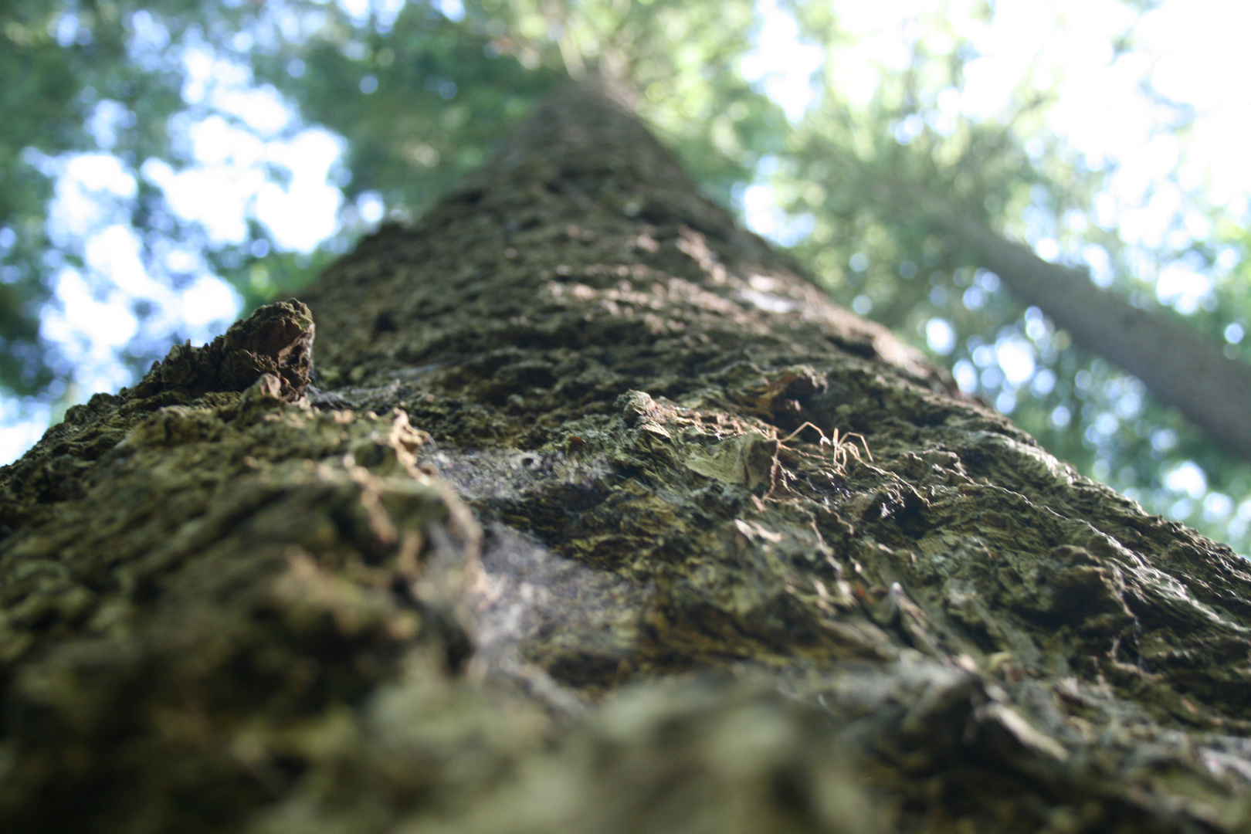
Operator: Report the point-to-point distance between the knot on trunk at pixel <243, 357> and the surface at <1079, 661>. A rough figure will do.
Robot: 35 centimetres
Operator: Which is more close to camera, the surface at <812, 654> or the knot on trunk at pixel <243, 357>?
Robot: the surface at <812, 654>
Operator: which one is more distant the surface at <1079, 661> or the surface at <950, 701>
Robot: the surface at <1079, 661>
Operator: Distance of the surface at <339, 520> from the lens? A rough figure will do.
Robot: 21 centimetres
